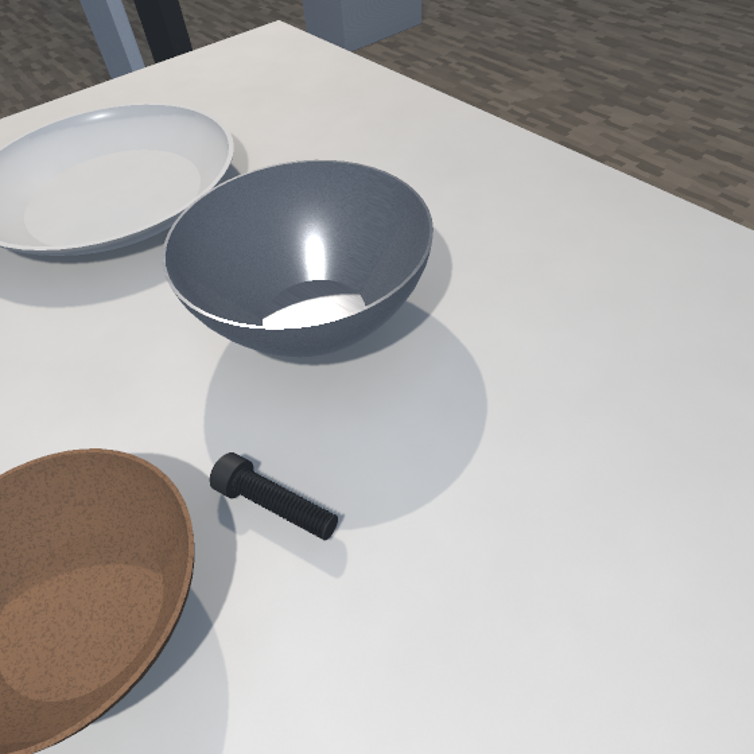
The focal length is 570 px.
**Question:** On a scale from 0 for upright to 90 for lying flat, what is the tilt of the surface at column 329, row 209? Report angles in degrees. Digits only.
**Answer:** 31

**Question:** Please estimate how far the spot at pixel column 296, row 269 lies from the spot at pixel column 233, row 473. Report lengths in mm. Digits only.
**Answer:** 146

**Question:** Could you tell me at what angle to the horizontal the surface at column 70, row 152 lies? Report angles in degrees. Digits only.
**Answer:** 34

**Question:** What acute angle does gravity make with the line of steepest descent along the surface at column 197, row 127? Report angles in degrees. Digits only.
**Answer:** 46

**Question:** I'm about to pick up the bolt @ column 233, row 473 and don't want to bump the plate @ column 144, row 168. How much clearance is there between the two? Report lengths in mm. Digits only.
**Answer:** 175

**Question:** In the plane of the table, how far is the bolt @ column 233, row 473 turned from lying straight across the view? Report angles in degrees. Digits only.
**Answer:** 30

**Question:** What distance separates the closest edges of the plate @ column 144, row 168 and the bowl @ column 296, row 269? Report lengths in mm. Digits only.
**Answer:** 56

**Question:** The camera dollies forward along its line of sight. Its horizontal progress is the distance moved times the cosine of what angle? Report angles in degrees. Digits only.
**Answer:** 50

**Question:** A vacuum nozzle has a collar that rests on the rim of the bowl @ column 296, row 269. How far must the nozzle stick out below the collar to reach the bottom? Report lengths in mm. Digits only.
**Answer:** 57

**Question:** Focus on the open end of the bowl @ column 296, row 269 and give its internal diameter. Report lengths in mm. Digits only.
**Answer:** 132

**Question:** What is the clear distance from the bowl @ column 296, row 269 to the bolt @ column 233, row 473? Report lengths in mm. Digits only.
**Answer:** 49

